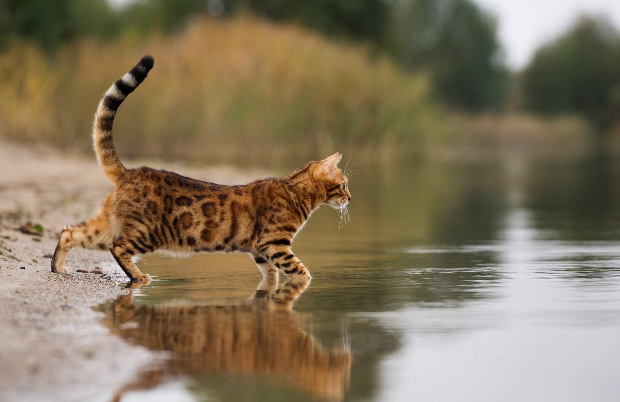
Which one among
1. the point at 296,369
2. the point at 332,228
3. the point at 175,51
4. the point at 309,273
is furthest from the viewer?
the point at 175,51

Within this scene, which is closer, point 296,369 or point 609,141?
point 296,369

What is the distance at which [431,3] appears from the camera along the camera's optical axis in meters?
61.6

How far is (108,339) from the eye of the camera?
11.5 ft

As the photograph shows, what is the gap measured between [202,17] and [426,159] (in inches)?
346

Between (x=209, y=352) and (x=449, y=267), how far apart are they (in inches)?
115

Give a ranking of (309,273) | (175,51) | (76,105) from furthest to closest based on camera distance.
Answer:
(175,51) > (76,105) > (309,273)

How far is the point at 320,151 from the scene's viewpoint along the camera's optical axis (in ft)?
71.4

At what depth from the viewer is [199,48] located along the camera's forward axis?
21.8 metres

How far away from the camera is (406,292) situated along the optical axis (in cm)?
486

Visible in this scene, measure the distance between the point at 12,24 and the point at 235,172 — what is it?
1201 cm

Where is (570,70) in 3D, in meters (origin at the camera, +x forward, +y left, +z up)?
(56.31, -17.75, 8.92)

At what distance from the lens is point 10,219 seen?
7.55 metres

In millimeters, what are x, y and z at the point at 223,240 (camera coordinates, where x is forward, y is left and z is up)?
(5691, 594, -274)

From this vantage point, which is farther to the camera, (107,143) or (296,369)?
(107,143)

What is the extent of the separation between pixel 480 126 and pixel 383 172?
2617 cm

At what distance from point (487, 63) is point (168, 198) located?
5683 cm

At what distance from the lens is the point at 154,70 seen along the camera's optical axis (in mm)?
19609

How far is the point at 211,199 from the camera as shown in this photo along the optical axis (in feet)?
18.7

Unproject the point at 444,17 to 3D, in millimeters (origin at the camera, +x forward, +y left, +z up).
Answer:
(61156, -9991, 13593)

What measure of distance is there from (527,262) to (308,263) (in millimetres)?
1646

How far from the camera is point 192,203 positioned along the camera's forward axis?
18.5 feet

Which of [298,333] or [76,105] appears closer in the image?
[298,333]
